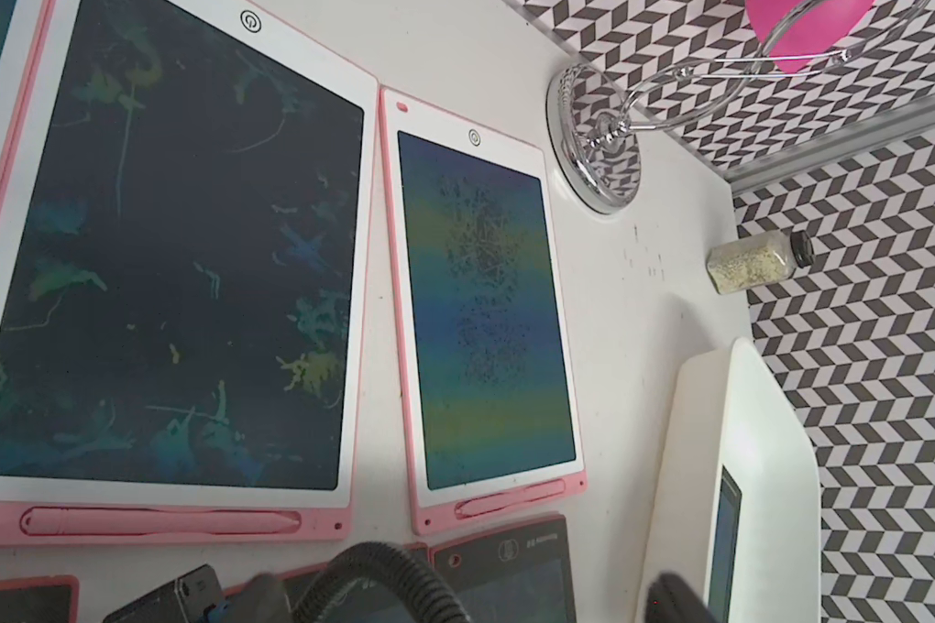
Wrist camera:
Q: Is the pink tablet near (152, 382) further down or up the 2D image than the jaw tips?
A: up
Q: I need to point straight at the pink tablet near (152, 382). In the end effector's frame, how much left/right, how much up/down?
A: 13.3 cm left and 9.3 cm down
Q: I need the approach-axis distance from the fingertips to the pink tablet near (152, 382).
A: 17.7 cm
